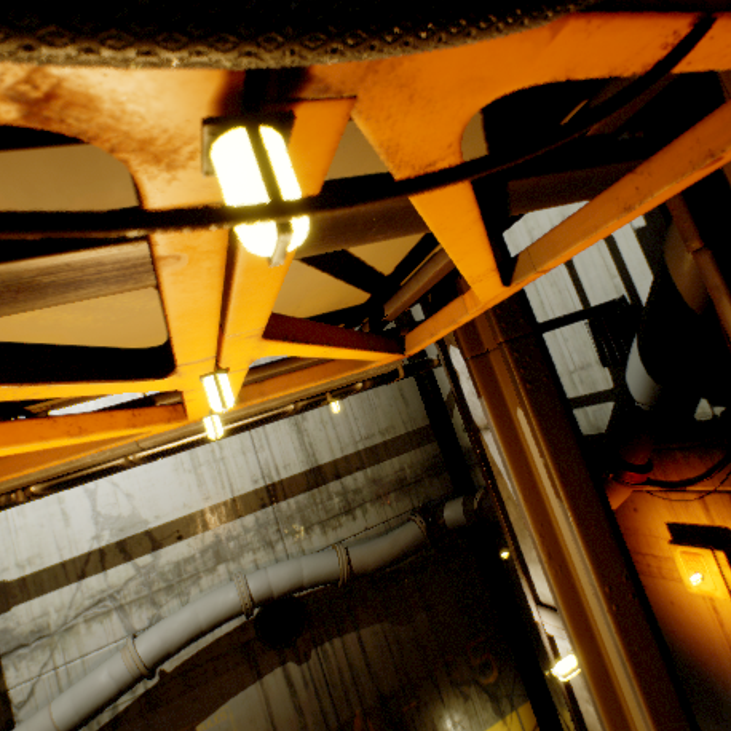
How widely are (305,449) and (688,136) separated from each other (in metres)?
8.83

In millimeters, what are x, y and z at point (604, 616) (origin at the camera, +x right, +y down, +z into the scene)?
(1334, 1386, 2838)

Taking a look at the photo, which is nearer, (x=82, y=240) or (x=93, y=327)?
(x=82, y=240)

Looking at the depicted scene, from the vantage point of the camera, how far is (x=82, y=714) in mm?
6884

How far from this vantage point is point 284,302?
2.44 m

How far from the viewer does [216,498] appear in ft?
29.4

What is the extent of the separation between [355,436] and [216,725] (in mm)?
4937

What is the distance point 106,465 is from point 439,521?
20.2 feet

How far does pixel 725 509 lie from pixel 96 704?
7.84m

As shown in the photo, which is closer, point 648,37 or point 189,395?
point 648,37

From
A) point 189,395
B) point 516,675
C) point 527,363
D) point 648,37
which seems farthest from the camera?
point 516,675

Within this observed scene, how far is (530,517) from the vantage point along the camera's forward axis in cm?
326

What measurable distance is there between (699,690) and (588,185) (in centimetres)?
728

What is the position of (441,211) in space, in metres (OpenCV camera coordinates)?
(0.14, -0.28, 0.89)

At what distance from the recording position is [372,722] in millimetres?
8945

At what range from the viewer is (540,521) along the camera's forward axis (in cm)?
328

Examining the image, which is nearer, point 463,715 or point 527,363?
point 527,363

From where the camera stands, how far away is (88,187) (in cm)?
111

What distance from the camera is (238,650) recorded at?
28.2 feet

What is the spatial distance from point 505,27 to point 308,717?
1025 centimetres

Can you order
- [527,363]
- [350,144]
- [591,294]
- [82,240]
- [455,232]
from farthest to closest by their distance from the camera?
[591,294] → [527,363] → [350,144] → [455,232] → [82,240]

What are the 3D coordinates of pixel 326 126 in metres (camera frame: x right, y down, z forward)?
(-0.04, -0.26, 0.54)

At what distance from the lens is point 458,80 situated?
20.8 inches
